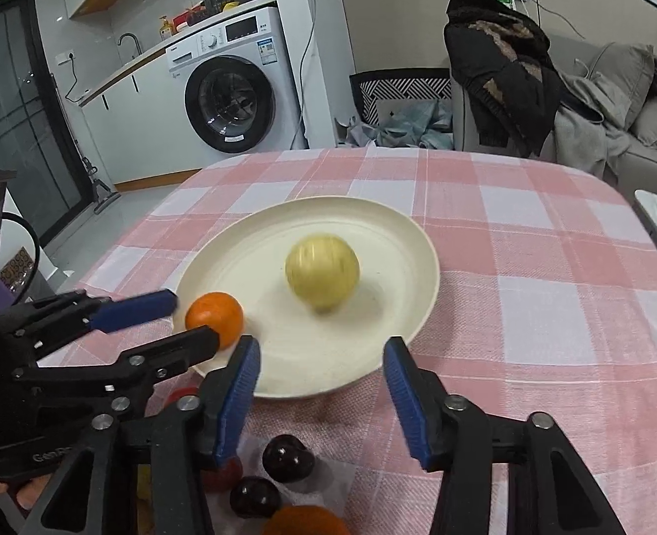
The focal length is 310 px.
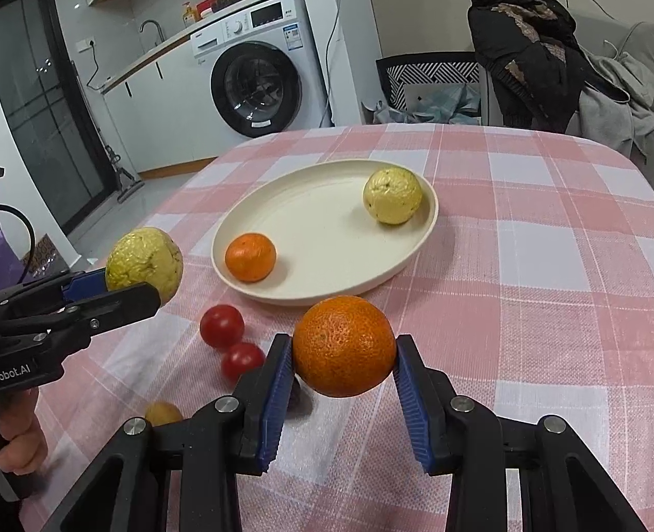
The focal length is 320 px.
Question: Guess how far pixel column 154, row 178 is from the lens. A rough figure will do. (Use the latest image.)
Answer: The camera's distance to pixel column 154, row 178 comes out to 83 inches.

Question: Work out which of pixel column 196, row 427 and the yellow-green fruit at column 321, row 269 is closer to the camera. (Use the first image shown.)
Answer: The nearer to the camera, of pixel column 196, row 427 and the yellow-green fruit at column 321, row 269, is pixel column 196, row 427.

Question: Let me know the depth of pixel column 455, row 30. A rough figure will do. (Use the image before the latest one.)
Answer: The camera is separated from pixel column 455, row 30 by 26 inches.

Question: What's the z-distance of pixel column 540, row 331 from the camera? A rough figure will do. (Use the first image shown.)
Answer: The camera's distance to pixel column 540, row 331 comes out to 6 inches.

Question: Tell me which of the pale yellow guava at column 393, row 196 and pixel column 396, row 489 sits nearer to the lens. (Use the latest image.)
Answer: From the camera's viewpoint, the closer of the pale yellow guava at column 393, row 196 and pixel column 396, row 489 is pixel column 396, row 489.

